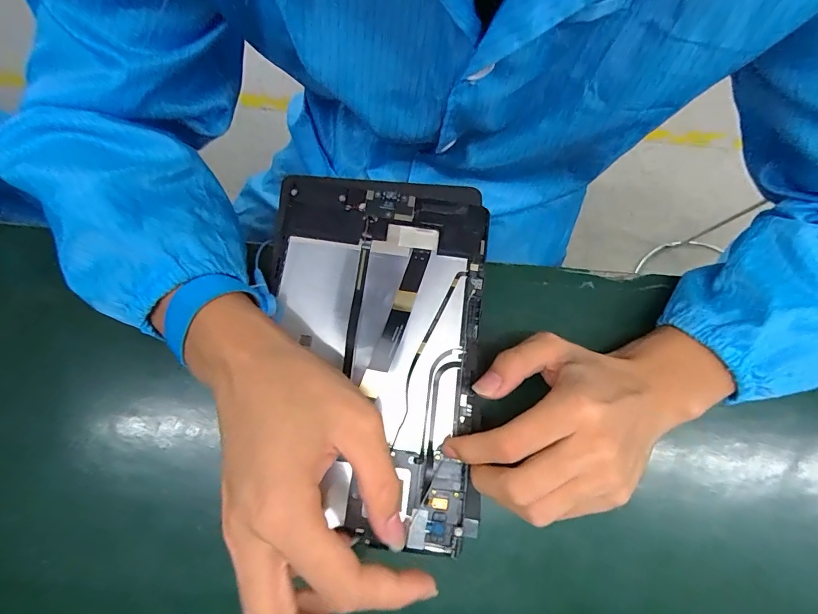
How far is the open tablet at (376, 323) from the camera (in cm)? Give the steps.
Endpoints: (380, 181), (371, 547)
Real span ≈ 25.3 cm
Span in pixels = sqrt((380 - 371)^2 + (547 - 181)^2) = 366 px
Focal length ≈ 410 px
Distance = focal length * real span / span in pixels = 410 * 25.3 / 366 = 28.3 cm
